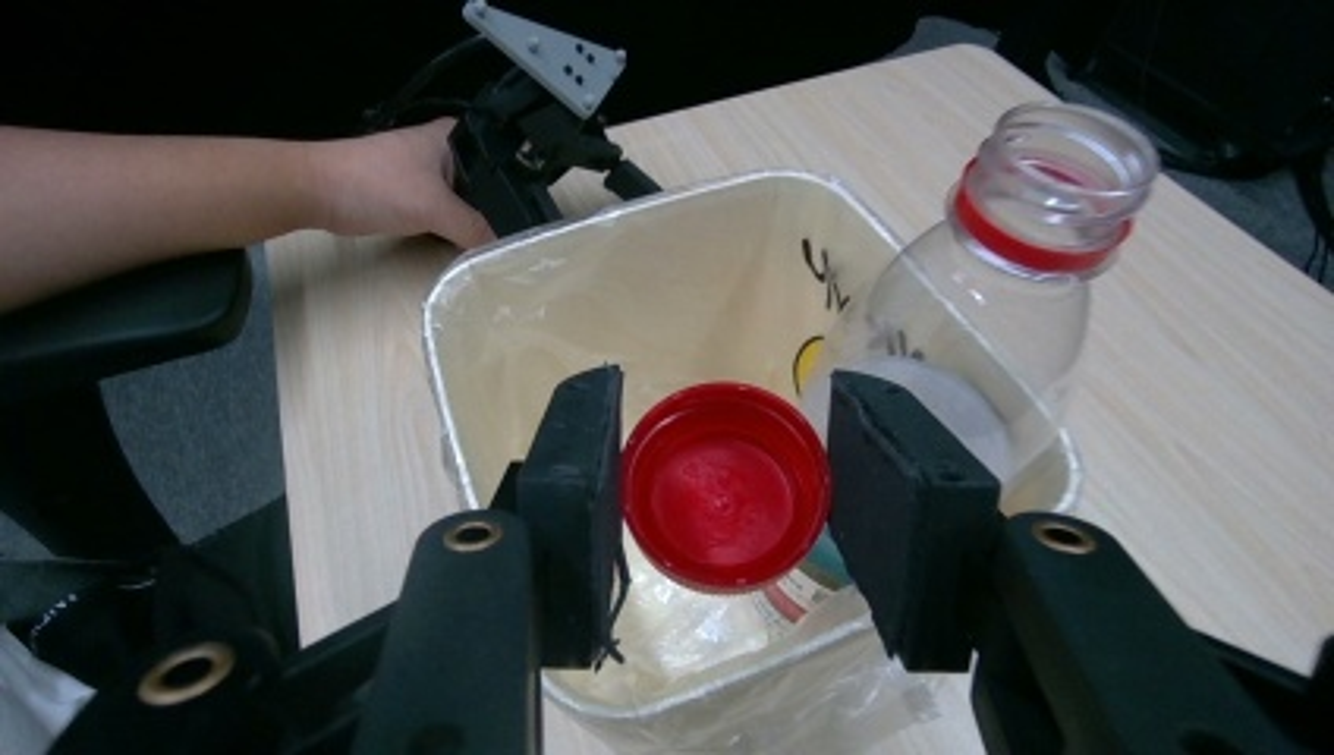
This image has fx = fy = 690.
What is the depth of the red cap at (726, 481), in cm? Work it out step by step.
True size ≈ 3.0 cm
Edges: (726, 382), (726, 592)
Size in pixels = 592 - 382 = 210 px
Depth = focal length * true size / size in pixels = 690 * 3.0 / 210 = 9.9 cm
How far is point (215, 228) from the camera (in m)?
0.34
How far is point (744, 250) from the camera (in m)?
0.28
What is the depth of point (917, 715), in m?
0.21
